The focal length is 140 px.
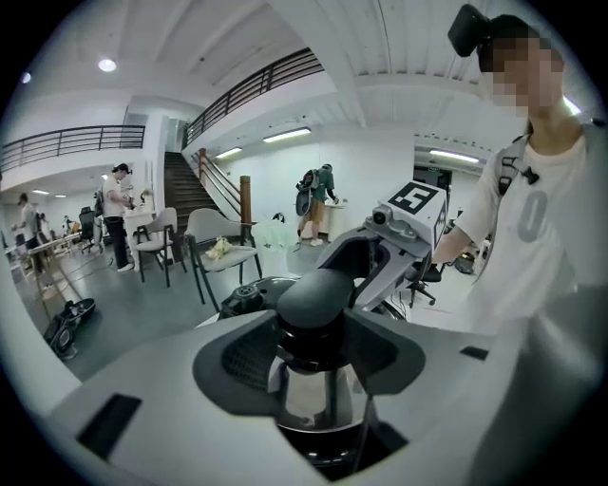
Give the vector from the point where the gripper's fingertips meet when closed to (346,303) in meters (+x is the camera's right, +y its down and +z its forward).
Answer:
(0.025, -0.001, 0.006)

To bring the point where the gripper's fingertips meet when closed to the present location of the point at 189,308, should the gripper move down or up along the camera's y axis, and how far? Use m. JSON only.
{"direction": "down", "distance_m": 0.531}

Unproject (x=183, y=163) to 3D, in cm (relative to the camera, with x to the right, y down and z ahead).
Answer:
(-378.8, -240.1, 324.5)

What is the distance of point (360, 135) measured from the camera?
253.5 cm

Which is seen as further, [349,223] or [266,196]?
[266,196]

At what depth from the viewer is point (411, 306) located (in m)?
1.466

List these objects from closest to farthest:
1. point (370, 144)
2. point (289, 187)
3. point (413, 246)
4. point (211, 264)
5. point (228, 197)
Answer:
point (413, 246) < point (211, 264) < point (370, 144) < point (228, 197) < point (289, 187)

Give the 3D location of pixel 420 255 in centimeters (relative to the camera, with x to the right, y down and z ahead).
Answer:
(12.8, 1.6, 13.9)

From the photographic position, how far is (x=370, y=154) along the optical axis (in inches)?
101.35

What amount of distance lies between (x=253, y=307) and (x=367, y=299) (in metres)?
0.117

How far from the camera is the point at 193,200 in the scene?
2773mm

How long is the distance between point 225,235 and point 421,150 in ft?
15.659

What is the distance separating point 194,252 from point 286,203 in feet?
10.195

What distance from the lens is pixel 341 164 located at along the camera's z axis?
288.1 cm

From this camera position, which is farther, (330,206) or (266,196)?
(266,196)

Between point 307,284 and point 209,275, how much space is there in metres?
1.899

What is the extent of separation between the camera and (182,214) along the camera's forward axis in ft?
8.002

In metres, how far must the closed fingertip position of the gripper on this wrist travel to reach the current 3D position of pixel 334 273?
0.051

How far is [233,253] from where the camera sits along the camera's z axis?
98.1 cm

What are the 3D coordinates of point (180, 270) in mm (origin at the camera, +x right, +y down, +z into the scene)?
(-1636, 359, 1464)

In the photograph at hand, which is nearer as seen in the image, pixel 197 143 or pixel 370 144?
pixel 370 144

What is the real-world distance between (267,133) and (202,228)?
11.121 feet

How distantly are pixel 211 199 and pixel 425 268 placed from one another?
405.3cm

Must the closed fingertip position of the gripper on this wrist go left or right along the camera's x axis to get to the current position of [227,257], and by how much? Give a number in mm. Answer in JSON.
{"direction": "left", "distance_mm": 564}

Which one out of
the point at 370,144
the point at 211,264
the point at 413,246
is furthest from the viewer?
the point at 370,144

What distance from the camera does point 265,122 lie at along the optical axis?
2456 millimetres

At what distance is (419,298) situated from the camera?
1609 mm
